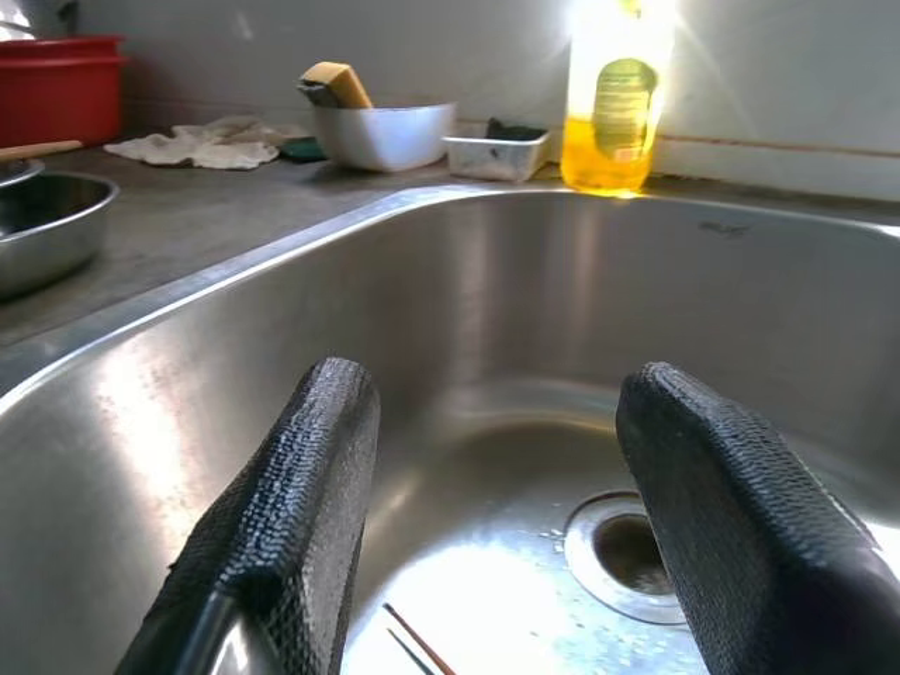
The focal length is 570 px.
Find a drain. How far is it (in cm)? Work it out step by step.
Position in the image: (627, 554)
Edge pixels: (592, 499), (636, 619)
Span in the image = sqrt((636 - 592)**2 + (619 - 499)**2) = 128 px
True span ~ 8.9 cm
Depth = focal length * true span / span in the image = 570 * 8.9 / 128 = 39.6 cm
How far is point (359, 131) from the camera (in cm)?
45.8
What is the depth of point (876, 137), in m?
0.391
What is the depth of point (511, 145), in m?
0.437
